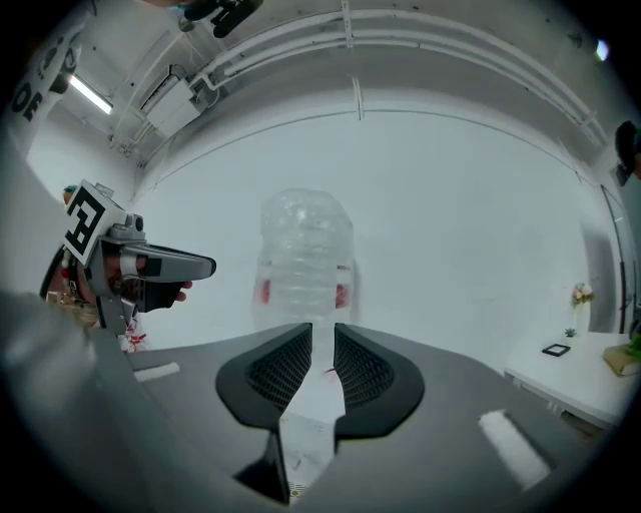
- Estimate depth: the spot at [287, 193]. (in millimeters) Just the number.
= 357
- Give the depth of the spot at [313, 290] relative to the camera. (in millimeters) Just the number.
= 307
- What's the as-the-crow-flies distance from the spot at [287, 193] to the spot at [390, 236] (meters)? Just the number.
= 0.381
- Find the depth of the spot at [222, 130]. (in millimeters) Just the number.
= 1080
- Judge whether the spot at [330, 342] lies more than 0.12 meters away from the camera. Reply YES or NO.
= YES
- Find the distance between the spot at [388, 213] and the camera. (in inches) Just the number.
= 21.3
